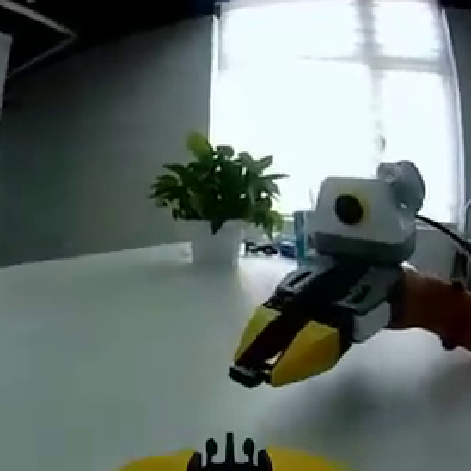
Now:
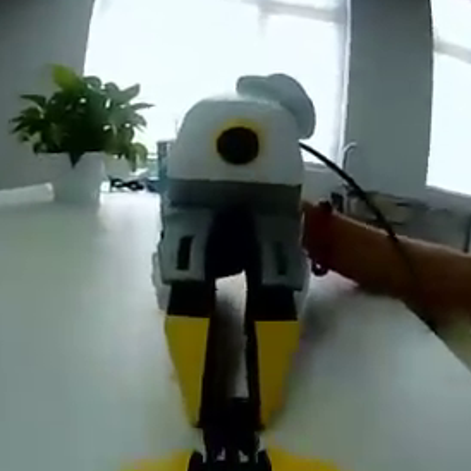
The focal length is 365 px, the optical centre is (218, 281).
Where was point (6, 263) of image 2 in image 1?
[165, 329]
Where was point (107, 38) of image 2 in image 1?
[228, 102]
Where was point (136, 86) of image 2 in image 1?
[269, 157]
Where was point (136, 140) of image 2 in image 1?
[273, 208]
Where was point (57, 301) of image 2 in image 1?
[224, 369]
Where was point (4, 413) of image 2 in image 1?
hidden
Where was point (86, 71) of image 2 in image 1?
[214, 137]
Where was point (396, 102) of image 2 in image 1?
out of view
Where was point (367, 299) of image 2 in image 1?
out of view
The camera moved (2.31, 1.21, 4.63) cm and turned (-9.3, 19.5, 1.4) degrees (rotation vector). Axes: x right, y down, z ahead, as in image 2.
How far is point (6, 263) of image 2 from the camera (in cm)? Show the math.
Match in image 1: (165, 329)
Lens distortion: too large to triangulate
Depth by eye: about 33.6 cm
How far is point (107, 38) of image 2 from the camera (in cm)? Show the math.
Match in image 1: (228, 102)
Lens distortion: too large to triangulate
Depth by eye: about 197.3 cm
